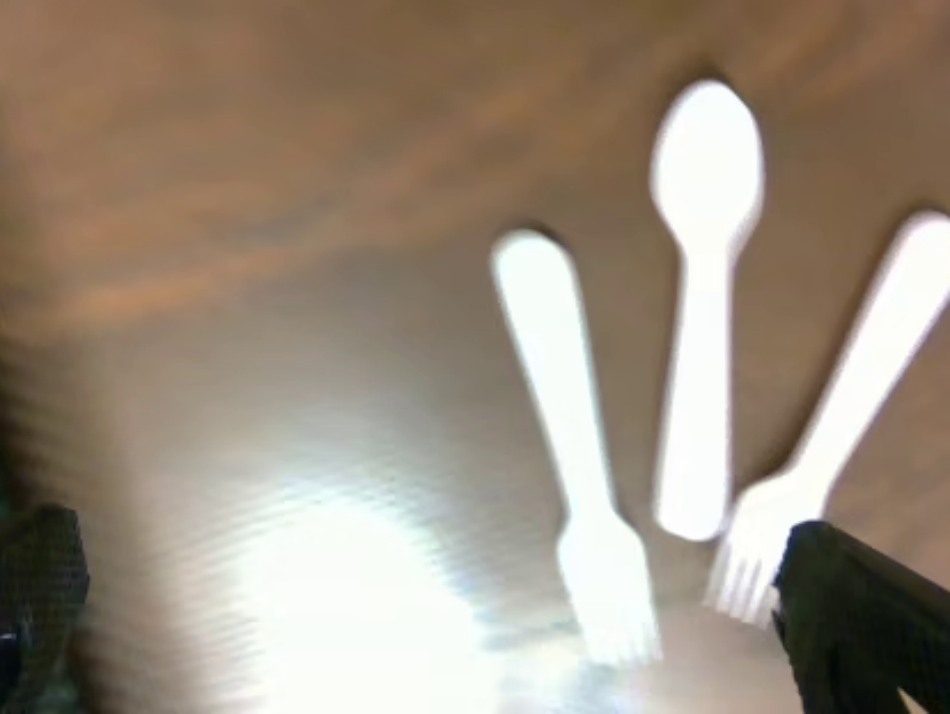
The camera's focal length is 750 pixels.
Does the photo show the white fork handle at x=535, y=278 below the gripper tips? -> No.
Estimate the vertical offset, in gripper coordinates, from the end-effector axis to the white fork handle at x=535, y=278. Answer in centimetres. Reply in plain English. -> In the gripper's frame, the vertical correction needed to align with the white fork handle at x=535, y=278 is 3.5 centimetres down.
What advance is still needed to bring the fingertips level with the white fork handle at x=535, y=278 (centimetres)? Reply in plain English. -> To be level with the white fork handle at x=535, y=278, the gripper must still advance 17.6 centimetres.
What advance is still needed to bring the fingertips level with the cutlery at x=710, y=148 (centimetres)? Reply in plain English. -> To be level with the cutlery at x=710, y=148, the gripper must still advance 18.5 centimetres.
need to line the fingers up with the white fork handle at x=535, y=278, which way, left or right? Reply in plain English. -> Horizontally, the white fork handle at x=535, y=278 is offset from the gripper to the right.
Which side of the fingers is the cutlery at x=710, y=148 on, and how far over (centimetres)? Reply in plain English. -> The off-center distance of the cutlery at x=710, y=148 from the gripper centerline is 9.8 centimetres right.
